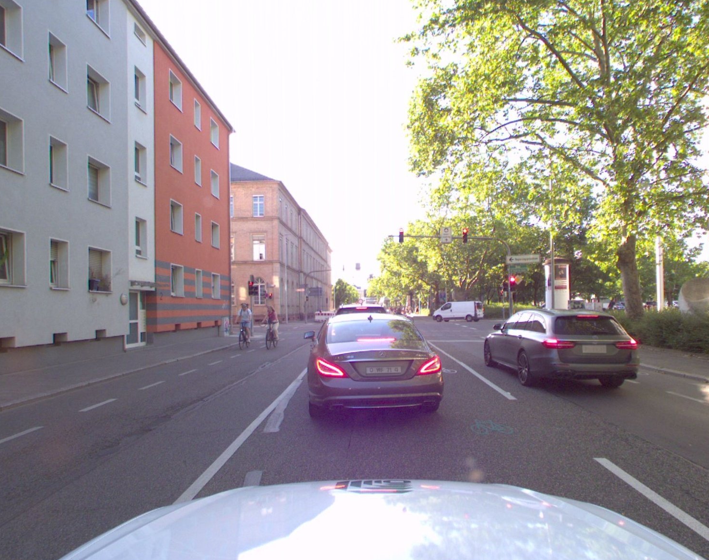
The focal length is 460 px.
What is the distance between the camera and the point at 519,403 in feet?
22.9

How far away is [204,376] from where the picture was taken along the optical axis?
36.9ft

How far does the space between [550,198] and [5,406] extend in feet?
66.2

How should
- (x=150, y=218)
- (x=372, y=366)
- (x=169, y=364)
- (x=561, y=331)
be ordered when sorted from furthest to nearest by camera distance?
(x=150, y=218)
(x=169, y=364)
(x=561, y=331)
(x=372, y=366)

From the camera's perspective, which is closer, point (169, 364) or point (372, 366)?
point (372, 366)

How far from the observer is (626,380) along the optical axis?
8334 mm

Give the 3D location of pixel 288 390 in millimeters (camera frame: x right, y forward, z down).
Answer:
(-1215, 8588, 2048)

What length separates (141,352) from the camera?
1646 cm

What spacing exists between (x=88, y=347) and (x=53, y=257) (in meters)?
2.95

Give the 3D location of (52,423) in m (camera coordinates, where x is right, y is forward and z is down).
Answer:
(-4.33, 6.69, 2.04)

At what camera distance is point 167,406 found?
7.60 m

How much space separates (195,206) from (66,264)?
1014 cm

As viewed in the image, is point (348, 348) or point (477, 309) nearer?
point (348, 348)

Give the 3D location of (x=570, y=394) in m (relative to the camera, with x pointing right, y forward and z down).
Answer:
(3.69, 7.76, 1.94)

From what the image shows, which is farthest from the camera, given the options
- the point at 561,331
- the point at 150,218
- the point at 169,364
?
the point at 150,218

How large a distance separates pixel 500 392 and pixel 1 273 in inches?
470

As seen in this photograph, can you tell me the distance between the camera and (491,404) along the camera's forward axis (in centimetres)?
699

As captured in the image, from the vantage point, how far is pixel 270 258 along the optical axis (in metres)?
45.0

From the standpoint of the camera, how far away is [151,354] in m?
16.1

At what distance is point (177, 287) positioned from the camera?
21122 millimetres

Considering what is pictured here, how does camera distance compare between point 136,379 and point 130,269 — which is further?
point 130,269

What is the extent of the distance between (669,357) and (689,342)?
34.1 inches

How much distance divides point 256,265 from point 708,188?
3634 centimetres
